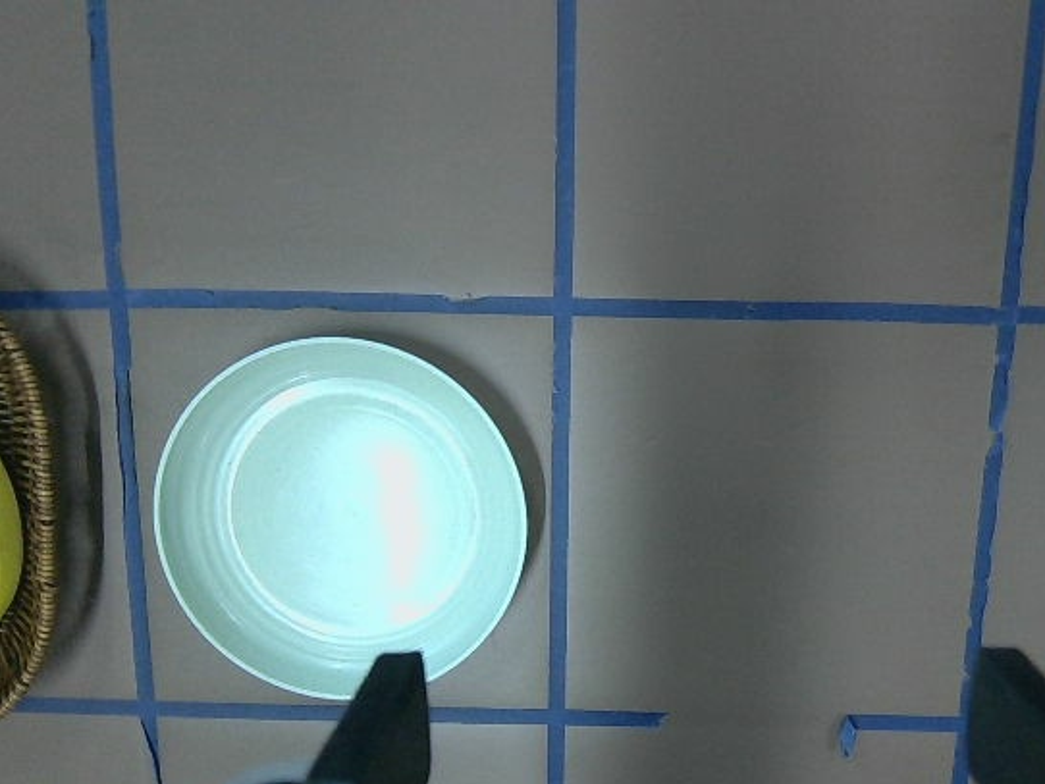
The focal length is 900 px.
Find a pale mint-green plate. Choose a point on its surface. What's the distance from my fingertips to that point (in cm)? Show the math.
Where the fingertips would meet: at (695, 677), depth: about 15.9 cm
Pale mint-green plate: at (338, 509), depth: about 49.9 cm
Ahead = object depth - fingertip depth = 49.9 - 15.9 = 34.0 cm
Right of the fingertips: about -17.3 cm
Down from the fingertips: about -1.0 cm
Straight-line distance = sqrt(ahead^2 + right^2 + down^2) = sqrt(34.0^2 + (-17.3)^2 + (-1.0)^2) = 38.2 cm
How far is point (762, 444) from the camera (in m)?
0.496
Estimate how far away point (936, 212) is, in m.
0.474
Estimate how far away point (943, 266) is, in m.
0.479
